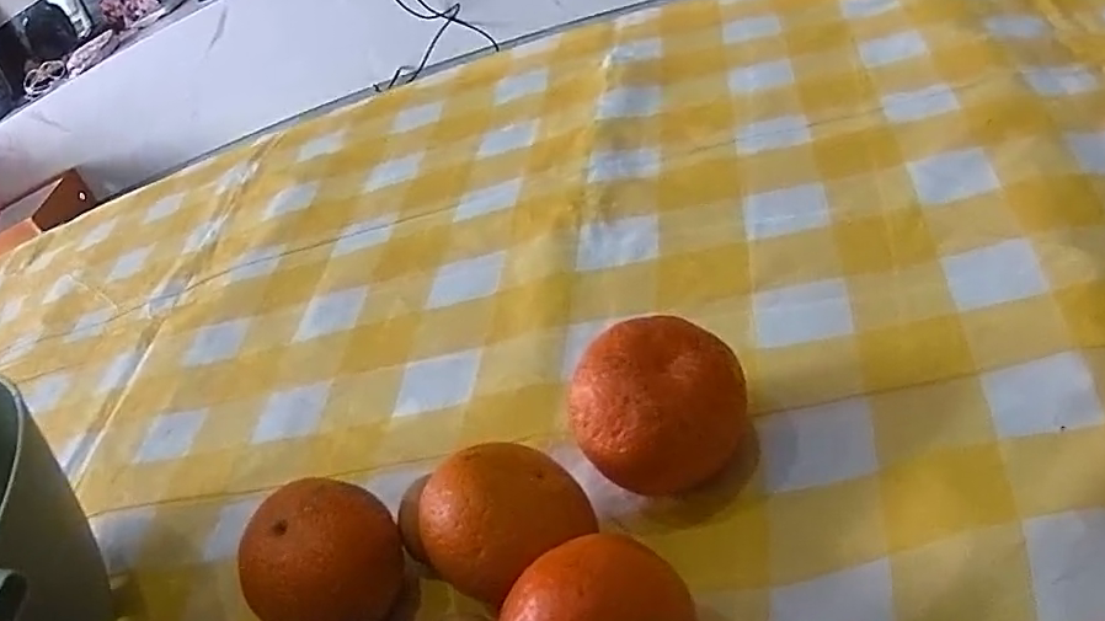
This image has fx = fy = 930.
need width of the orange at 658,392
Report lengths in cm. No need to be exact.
approximately 5 cm
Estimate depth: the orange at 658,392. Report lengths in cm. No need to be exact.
approximately 23 cm
